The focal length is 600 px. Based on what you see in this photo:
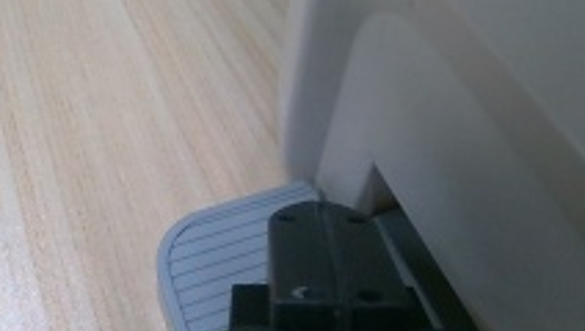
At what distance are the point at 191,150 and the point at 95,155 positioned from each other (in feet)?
0.072

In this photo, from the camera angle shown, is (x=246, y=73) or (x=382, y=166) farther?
(x=246, y=73)

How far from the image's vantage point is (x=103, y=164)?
0.441 feet

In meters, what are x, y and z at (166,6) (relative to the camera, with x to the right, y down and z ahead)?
(-0.035, -0.044, 0.170)

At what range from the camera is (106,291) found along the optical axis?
0.116 meters

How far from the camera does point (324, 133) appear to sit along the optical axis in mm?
97

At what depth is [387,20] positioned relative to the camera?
0.085m

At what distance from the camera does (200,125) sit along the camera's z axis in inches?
5.73

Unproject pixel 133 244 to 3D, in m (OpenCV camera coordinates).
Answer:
(-0.033, 0.016, 0.123)

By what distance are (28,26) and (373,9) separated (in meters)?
0.109

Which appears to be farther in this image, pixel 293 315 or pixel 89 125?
pixel 89 125

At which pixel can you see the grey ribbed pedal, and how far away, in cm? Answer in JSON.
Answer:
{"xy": [216, 266], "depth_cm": 11.1}

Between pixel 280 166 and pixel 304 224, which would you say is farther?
pixel 280 166

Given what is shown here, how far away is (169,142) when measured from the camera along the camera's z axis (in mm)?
141

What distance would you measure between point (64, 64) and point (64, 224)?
4.8 centimetres

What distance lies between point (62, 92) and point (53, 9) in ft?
0.103

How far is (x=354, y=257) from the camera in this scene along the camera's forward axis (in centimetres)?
8.3

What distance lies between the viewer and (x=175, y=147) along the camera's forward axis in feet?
0.460
